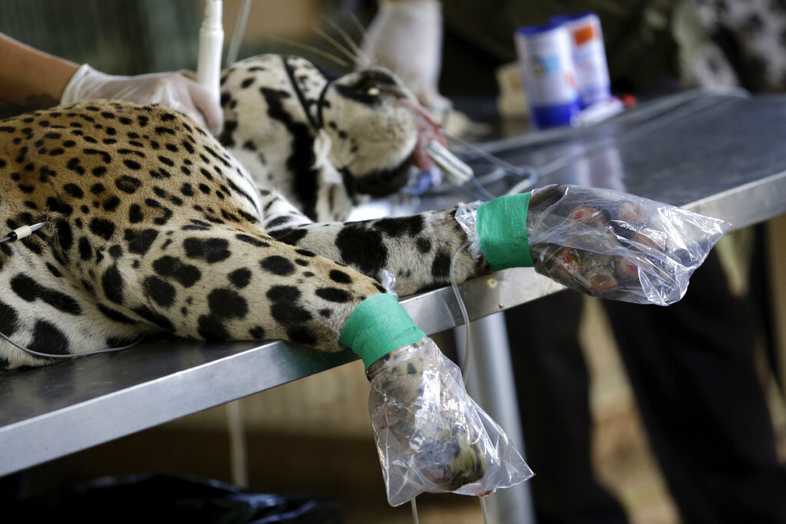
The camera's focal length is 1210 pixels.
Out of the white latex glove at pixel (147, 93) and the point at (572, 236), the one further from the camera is the white latex glove at pixel (147, 93).
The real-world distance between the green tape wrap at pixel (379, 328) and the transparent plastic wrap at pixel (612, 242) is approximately 9.4 inches.
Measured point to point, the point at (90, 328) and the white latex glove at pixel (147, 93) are 13.5 inches apart.
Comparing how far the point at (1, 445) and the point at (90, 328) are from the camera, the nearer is the point at (1, 445).
